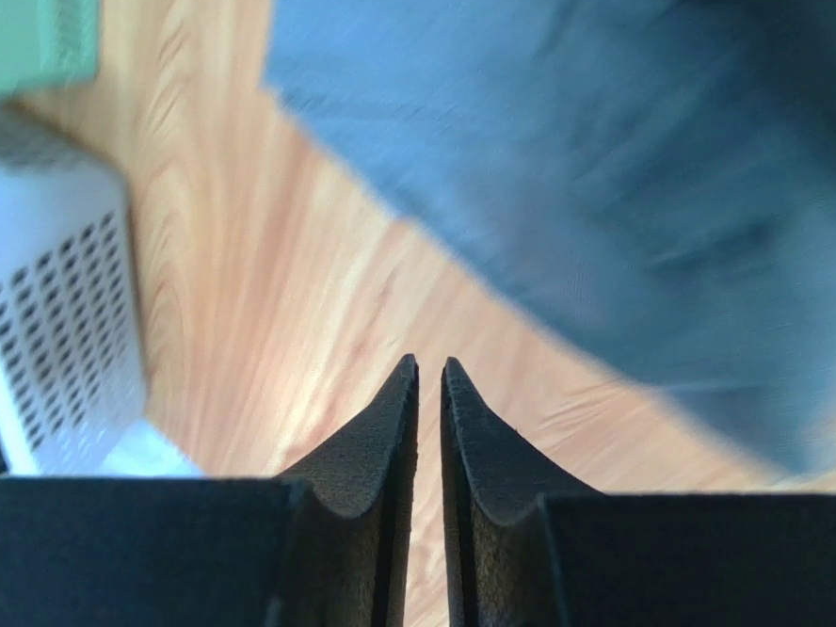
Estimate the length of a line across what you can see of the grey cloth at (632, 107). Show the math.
True size ≈ 10.8 cm
Edges: (490, 285), (716, 5)
Size in the image = √((716 − 490)² + (285 − 5)²) = 360 px
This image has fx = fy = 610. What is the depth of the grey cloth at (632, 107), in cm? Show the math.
Distance = focal length × true size ÷ size in the image = 610 × 10.8 ÷ 360 = 18.3 cm
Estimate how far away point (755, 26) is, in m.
0.143
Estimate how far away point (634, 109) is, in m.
0.164
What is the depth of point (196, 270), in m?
0.332
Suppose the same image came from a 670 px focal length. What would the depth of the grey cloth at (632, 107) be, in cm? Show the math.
Distance = focal length × true size ÷ size in the image = 670 × 10.8 ÷ 360 = 20.1 cm
